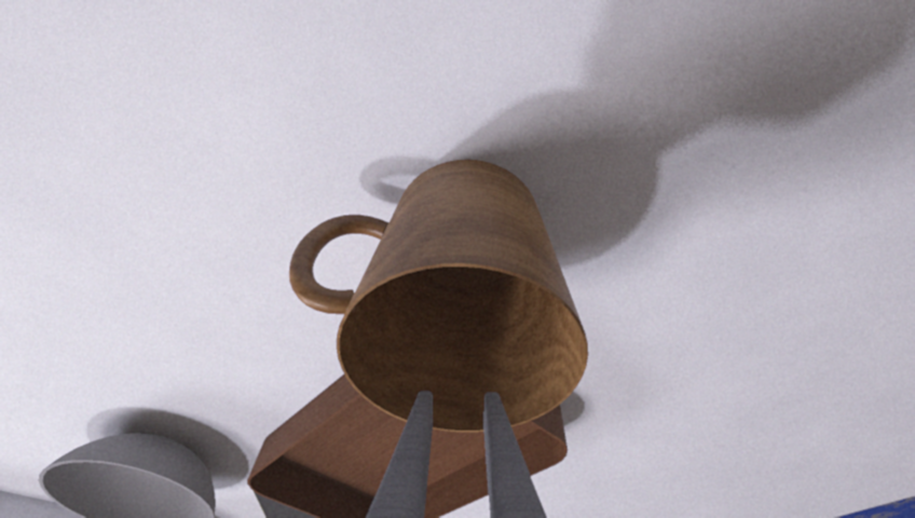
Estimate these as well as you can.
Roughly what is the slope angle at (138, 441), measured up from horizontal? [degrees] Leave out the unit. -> 50
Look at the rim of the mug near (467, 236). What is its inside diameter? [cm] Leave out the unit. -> 9.4
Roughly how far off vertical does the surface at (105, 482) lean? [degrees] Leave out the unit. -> 38
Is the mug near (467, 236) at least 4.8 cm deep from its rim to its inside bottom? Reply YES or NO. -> YES
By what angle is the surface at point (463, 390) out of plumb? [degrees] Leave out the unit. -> 5
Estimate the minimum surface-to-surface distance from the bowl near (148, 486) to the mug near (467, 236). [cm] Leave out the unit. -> 27.4
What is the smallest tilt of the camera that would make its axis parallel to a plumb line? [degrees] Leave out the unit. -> 37
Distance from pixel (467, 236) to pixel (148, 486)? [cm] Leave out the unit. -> 47.5
